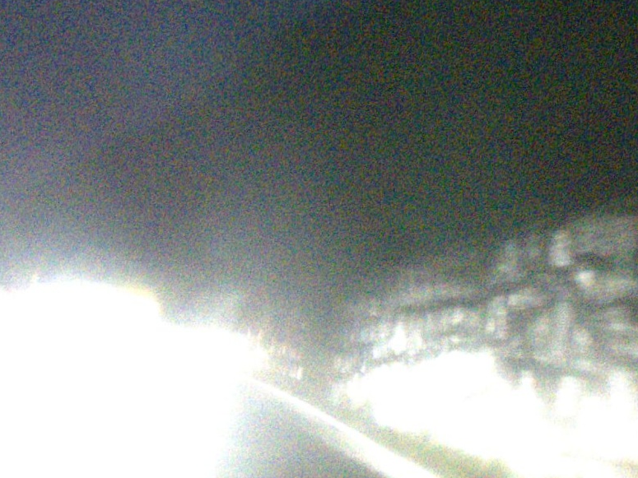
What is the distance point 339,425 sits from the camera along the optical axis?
22113 mm

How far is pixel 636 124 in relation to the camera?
76.0 feet

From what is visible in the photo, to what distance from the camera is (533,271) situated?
49.6 ft

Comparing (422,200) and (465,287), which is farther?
(422,200)

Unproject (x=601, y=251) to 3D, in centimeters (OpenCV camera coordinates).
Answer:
(266, 12, 1262)

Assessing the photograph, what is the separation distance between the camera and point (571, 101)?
2699 cm

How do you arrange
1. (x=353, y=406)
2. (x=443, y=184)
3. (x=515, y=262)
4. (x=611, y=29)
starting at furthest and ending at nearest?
(x=443, y=184)
(x=353, y=406)
(x=611, y=29)
(x=515, y=262)

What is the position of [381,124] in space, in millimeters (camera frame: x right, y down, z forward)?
(2095, -3641, 45003)

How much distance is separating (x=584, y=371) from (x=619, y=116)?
12.3m

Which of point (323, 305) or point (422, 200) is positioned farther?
point (422, 200)

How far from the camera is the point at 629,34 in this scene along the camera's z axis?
2292 centimetres

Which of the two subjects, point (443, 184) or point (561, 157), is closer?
point (561, 157)

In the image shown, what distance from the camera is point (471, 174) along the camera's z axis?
3579 cm

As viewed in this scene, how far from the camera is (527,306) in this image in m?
15.2

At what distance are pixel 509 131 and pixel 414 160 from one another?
936 centimetres

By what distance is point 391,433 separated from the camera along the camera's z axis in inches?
742

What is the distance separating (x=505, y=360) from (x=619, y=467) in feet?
16.4

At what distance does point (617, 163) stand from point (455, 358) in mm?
6374

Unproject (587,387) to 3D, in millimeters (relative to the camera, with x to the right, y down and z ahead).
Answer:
(2502, 1323, 12429)

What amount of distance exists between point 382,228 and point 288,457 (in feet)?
104

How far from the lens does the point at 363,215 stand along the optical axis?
4985cm

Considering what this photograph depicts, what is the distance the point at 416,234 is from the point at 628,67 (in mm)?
19629

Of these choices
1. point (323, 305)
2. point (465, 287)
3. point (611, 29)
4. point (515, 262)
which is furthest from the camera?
point (323, 305)
